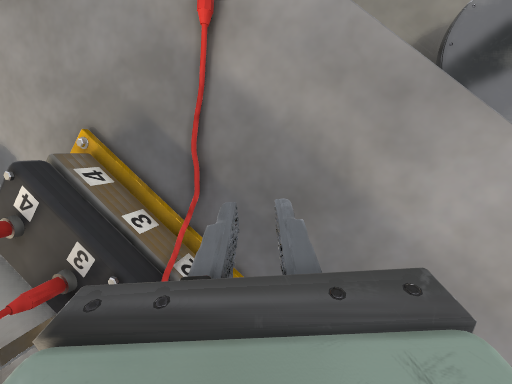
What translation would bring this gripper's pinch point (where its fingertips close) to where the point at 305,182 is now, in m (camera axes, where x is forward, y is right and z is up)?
(0.098, 0.055, 0.025)

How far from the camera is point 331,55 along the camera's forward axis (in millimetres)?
234

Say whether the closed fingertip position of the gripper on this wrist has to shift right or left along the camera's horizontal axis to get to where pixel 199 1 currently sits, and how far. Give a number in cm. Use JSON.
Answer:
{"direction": "left", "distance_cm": 5.9}

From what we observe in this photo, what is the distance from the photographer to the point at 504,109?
0.656m

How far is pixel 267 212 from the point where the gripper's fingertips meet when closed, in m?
0.117

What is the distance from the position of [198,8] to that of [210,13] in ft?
0.041

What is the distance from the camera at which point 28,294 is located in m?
0.207

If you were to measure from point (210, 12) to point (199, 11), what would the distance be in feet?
0.037

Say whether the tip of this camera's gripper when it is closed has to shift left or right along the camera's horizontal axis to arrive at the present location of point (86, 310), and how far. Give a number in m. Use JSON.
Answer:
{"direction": "left", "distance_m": 0.049}

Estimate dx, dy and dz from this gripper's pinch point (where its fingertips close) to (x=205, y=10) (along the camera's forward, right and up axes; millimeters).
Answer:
(81, -53, 204)

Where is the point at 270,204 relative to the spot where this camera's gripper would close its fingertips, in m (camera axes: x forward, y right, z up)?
(0.113, 0.017, 0.000)

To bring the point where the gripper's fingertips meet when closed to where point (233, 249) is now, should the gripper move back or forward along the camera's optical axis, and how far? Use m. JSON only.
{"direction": "back", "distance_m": 0.036}

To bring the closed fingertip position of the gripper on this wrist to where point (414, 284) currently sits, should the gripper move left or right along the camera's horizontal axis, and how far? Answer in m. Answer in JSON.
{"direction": "right", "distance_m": 0.045}

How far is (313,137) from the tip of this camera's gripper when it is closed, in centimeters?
12.9

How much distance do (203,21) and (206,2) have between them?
0.67 inches

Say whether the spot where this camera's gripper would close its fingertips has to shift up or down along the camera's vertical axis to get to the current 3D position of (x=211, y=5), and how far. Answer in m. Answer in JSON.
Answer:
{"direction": "up", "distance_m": 0.210}

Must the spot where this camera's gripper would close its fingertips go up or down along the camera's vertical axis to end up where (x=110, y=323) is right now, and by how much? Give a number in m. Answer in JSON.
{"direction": "down", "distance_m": 0.021}

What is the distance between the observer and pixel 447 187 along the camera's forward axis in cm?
22.7

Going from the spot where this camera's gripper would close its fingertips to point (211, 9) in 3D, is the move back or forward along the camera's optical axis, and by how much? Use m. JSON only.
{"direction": "forward", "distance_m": 0.084}

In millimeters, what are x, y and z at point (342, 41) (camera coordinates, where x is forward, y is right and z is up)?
(229, 84, 147)
